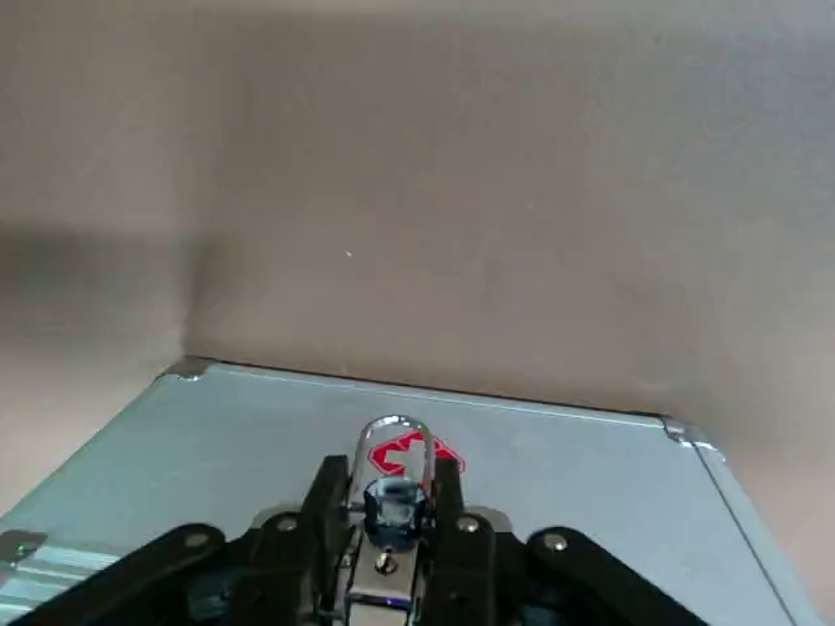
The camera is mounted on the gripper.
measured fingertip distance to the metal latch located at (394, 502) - 0.024 meters
